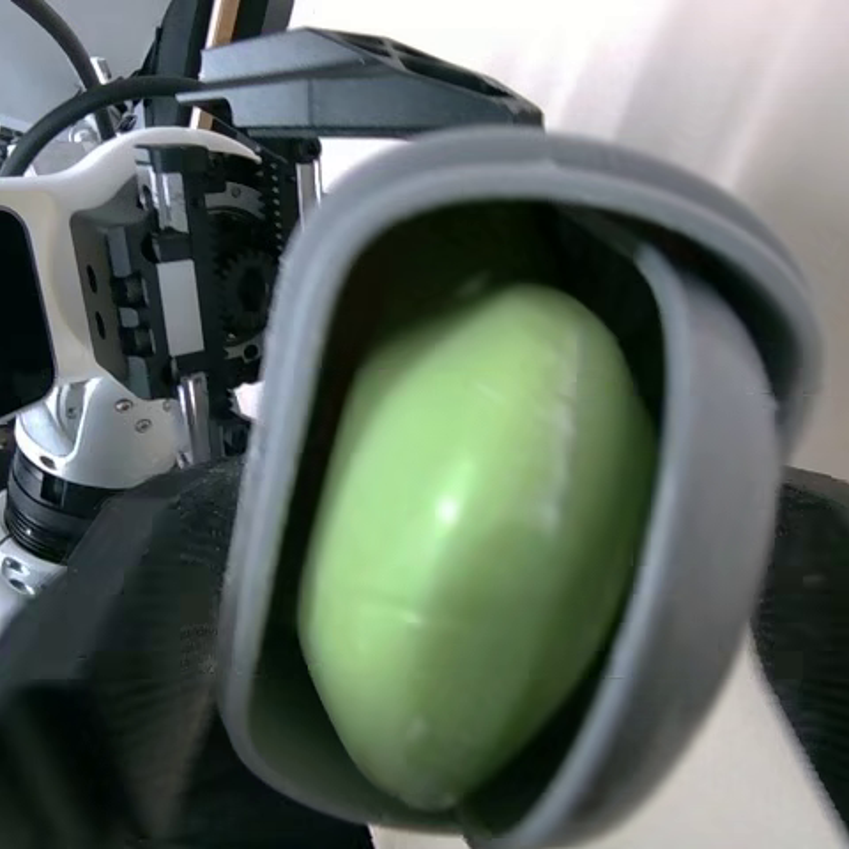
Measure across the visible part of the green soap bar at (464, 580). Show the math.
Physical size ~ 4.8 cm
Endpoints: (409, 804), (538, 287)
Size in pixels = sqrt((538 - 409)**2 + (804 - 287)**2) = 533 px
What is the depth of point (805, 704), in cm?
7.0
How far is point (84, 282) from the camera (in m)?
0.147
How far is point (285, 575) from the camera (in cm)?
6.6
